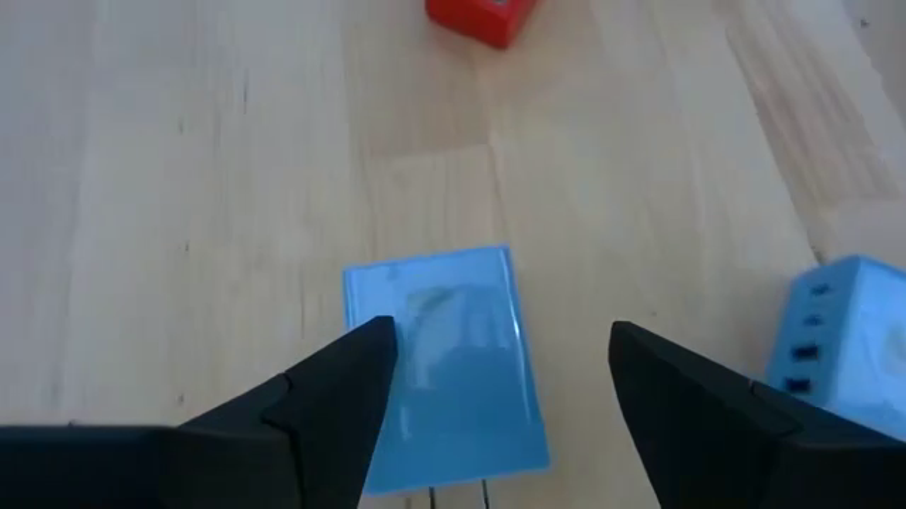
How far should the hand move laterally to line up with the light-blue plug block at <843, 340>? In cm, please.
right 8.3 centimetres
